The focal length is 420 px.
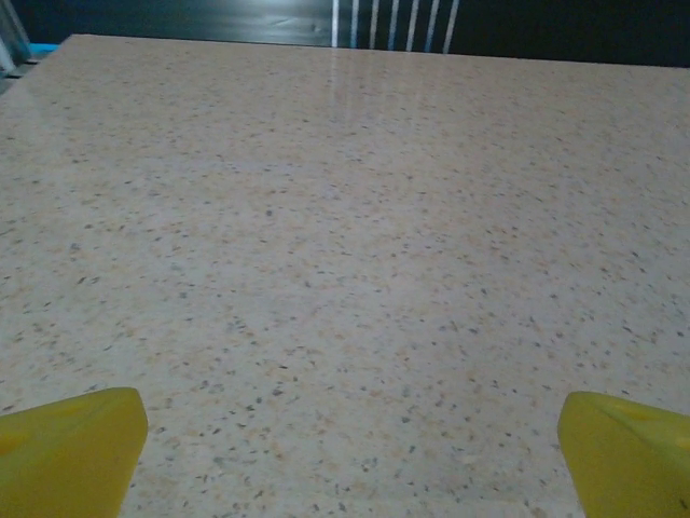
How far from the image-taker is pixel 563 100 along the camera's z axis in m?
0.362

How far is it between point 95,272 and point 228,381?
96 mm

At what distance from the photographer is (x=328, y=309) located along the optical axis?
204 millimetres

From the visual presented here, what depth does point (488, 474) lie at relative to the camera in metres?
0.157

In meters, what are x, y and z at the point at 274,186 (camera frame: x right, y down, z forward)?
(-0.044, -0.045, 0.264)

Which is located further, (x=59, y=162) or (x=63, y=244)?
(x=59, y=162)

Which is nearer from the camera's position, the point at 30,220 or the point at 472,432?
the point at 472,432

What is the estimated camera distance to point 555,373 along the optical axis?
7.31 inches

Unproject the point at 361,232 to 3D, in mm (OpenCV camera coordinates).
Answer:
(10, -15, 240)

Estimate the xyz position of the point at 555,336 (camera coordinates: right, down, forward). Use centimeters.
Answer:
(10.1, 3.7, 19.9)

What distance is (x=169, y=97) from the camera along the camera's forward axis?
1.093ft

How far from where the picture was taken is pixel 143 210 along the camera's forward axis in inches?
9.61

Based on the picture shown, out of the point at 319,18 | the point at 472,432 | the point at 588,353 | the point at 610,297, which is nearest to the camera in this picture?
the point at 472,432

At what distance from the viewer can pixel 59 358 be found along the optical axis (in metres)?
0.179

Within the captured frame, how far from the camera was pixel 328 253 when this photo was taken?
228 mm

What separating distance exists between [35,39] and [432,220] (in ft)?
1.454

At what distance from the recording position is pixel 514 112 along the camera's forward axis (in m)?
0.343

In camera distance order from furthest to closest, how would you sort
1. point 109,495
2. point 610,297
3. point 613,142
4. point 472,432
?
point 613,142
point 610,297
point 472,432
point 109,495

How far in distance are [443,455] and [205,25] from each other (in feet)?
1.403

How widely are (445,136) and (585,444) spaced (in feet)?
0.876

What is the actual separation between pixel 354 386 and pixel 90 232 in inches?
6.64

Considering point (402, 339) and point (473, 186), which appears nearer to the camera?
point (402, 339)

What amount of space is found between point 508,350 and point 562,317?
1.47 inches
